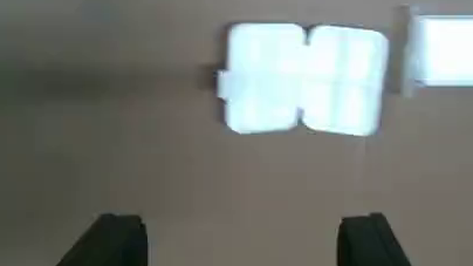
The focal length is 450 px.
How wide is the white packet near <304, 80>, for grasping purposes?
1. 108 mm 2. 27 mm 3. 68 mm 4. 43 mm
1
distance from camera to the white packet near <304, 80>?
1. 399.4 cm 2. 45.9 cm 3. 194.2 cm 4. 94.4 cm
2
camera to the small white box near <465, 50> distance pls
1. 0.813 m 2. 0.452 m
2
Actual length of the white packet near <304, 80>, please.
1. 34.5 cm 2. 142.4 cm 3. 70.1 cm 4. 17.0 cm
4
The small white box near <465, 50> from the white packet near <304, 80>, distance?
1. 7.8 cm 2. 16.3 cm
2
